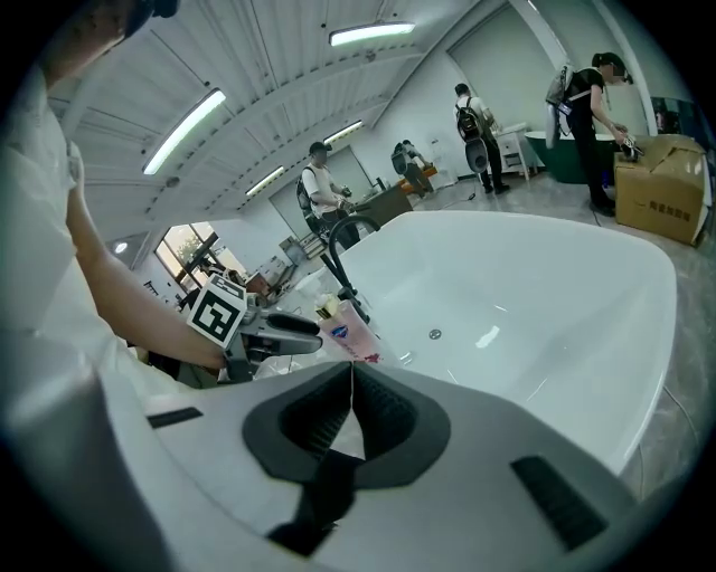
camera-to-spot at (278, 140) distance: 2.9 m
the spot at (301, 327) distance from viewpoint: 0.3 m
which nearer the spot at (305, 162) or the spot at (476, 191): The spot at (476, 191)
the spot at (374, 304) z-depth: 1.3 m
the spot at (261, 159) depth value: 3.2 m
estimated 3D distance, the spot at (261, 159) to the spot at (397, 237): 4.2 m
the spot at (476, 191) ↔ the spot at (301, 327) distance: 3.4 m
